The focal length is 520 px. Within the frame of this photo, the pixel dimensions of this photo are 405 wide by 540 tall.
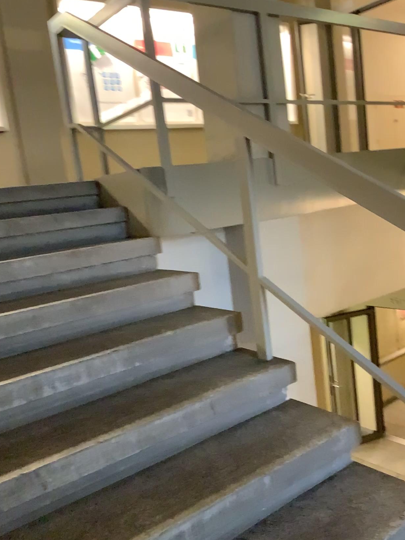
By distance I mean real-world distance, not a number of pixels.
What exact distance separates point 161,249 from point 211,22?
1.31m

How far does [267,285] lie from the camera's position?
5.88ft

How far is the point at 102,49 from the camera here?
2.58 m

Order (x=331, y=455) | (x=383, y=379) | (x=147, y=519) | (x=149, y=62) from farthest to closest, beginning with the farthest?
(x=149, y=62) > (x=331, y=455) > (x=383, y=379) > (x=147, y=519)

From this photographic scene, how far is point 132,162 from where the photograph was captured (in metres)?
3.26

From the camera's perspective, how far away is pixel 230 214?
2.95m

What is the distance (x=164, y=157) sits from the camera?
256cm

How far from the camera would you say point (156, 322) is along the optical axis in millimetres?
2207

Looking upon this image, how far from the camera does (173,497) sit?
1.47 metres

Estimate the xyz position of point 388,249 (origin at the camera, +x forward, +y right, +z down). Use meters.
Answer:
(4.46, 1.59, -0.18)

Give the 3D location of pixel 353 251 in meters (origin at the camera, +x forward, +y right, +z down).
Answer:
(4.21, 1.23, -0.15)

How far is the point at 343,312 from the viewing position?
13.4ft

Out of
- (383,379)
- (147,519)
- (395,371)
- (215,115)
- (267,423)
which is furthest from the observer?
(395,371)

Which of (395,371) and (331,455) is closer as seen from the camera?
(331,455)

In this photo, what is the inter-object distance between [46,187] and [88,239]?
1.58ft

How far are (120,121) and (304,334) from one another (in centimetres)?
173

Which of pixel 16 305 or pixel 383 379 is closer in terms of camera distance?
pixel 383 379

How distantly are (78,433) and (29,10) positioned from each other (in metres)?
2.34

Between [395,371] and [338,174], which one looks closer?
[338,174]

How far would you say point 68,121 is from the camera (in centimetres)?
304

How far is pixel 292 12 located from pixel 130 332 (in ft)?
7.35

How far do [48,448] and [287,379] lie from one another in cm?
93

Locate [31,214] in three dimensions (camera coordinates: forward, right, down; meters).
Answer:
(2.73, -0.88, -0.29)
